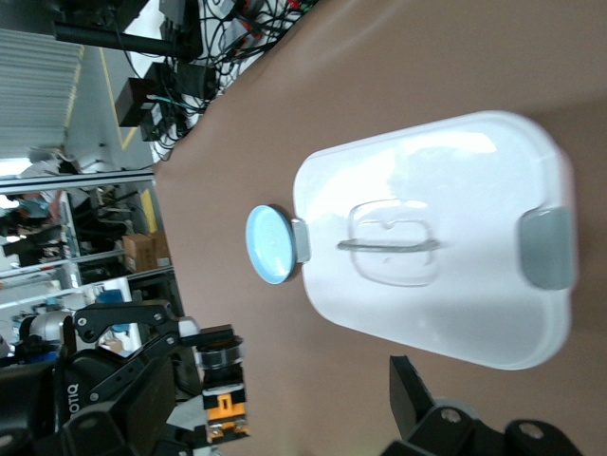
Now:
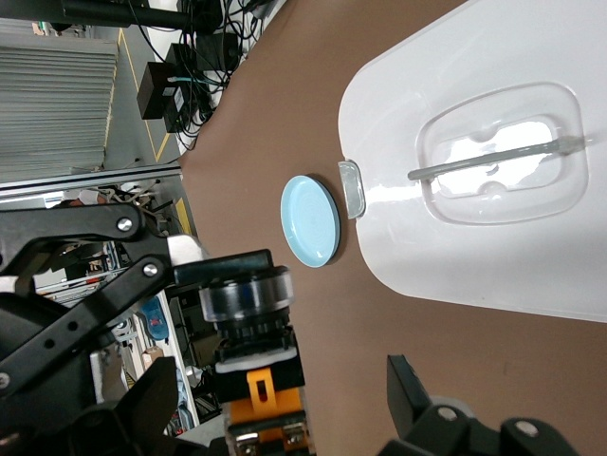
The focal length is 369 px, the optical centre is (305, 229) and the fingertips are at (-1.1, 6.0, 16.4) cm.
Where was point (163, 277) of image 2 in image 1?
[176, 344]
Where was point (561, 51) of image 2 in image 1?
[430, 186]
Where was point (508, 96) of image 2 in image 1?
[402, 204]
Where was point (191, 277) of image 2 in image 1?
[190, 343]
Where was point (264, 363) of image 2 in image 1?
[227, 391]
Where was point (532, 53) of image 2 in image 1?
[416, 181]
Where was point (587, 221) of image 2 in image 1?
[439, 293]
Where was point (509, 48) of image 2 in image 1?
[404, 174]
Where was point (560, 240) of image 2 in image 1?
[425, 302]
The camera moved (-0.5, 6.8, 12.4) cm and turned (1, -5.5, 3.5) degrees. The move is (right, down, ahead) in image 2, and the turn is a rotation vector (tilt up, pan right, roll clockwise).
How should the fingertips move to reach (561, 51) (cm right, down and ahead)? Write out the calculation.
Same point in image 1: (430, 186)
Lens distortion: small
With the camera's turn undone = (430, 186) rotated by (-1, 5.5, -3.5) degrees = (468, 182)
Shift in y = 182 - 51 = 131 px
Pixels from centre = 182 - 229 = -47 px
Depth = (focal length * move down - pixels from centre * move ahead) / shift = (369 * 6.8 - (-47) * 12.4) / 131 = (2509.2 - (-582.8)) / 131 = 3092 / 131 = 23.6 cm
Right of the camera ≈ 16.6 cm
Down from the camera ≈ -11.5 cm
Offset = (right, down, depth) - fingertips = (16.6, -11.5, 23.6) - (-1.1, 6.0, 16.4) = (17.7, -17.5, 7.2) cm
Would closing now pinch that exact spot? no
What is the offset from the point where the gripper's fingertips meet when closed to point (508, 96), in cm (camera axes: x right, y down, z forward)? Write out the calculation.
Same point in image 1: (402, 204)
Lens distortion: small
With the camera's turn undone = (402, 204) rotated by (-1, 5.5, -3.5) degrees = (439, 203)
Shift in y = 203 - 96 = 107 px
Pixels from centre = 203 - 229 = -26 px
Depth = (focal length * move down - pixels from centre * move ahead) / shift = (369 * 6.8 - (-26) * 12.4) / 107 = (2509.2 - (-322.4)) / 107 = 2831.6 / 107 = 26.5 cm
Right of the camera ≈ 14.8 cm
Down from the camera ≈ -9.6 cm
Offset = (right, down, depth) - fingertips = (14.8, -9.6, 26.5) - (-1.1, 6.0, 16.4) = (15.9, -15.6, 10.1) cm
Would closing now pinch that exact spot? no
